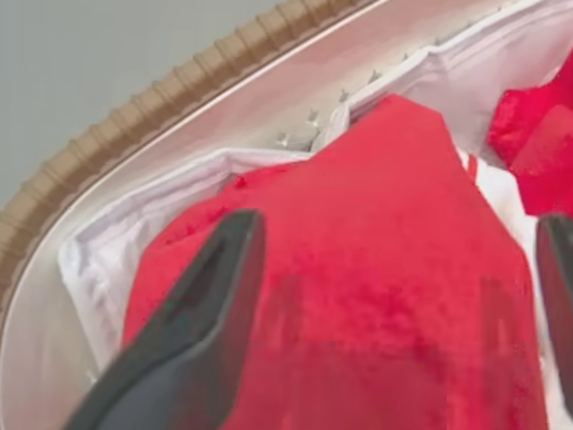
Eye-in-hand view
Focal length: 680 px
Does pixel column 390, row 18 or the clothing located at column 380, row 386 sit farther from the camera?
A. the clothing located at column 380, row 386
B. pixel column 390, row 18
B

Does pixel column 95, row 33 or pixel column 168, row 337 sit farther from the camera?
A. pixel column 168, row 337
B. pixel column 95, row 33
B

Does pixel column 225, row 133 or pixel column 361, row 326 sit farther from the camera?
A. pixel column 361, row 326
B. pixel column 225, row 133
B

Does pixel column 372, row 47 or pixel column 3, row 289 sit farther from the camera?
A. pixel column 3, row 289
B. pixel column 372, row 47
B

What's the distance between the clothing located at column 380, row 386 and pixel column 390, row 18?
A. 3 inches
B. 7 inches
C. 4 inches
C

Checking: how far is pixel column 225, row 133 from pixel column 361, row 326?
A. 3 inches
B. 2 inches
A

